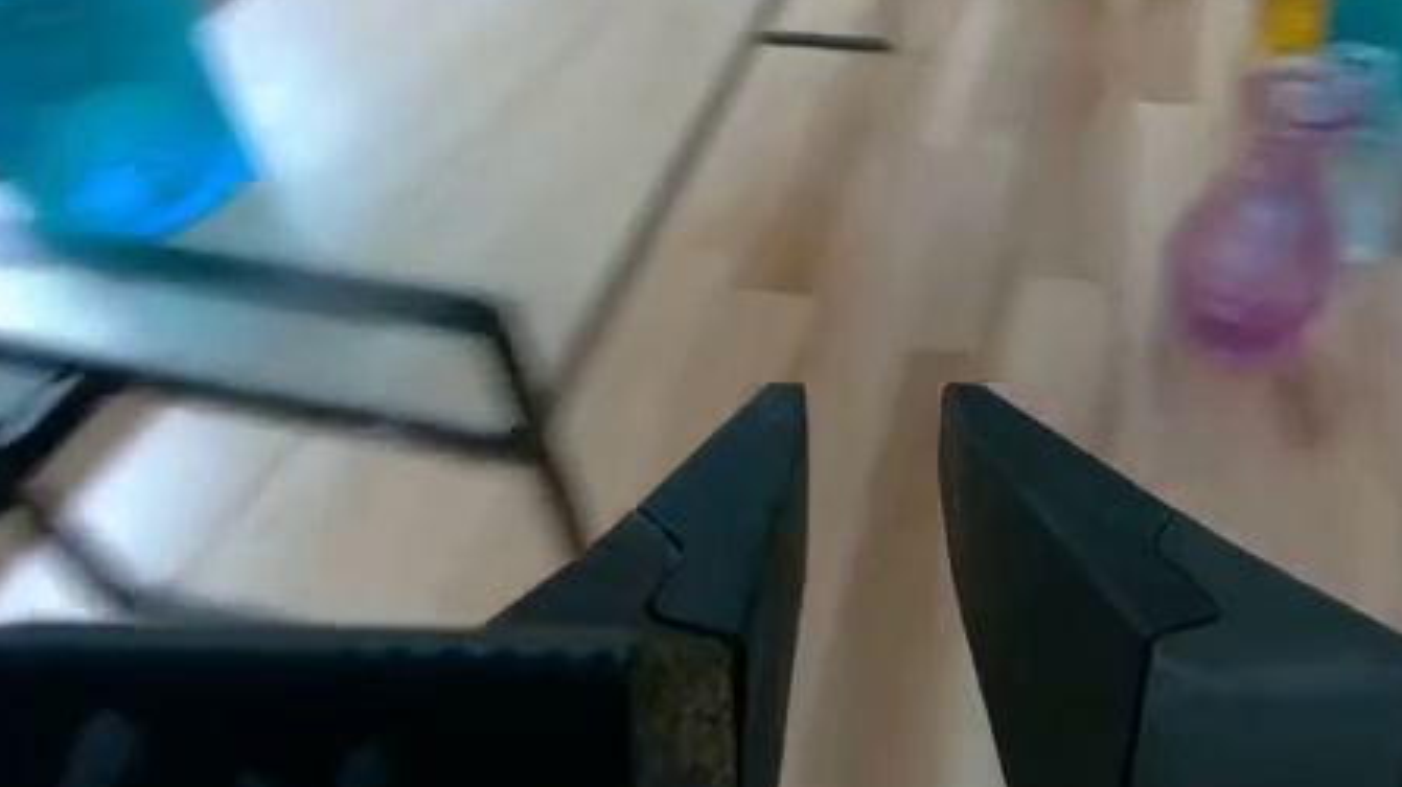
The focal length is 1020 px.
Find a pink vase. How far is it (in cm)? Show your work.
Pixel: (1259, 233)
Opposite edges: (1221, 356), (1319, 65)
Size in pixels = sqrt((1319 - 1221)**2 + (356 - 65)**2) = 307 px
True size ~ 11.5 cm
Depth = focal length * true size / size in pixels = 1020 * 11.5 / 307 = 38.2 cm
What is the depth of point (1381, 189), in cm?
40.9
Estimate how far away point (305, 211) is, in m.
0.271
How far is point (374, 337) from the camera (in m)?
0.232
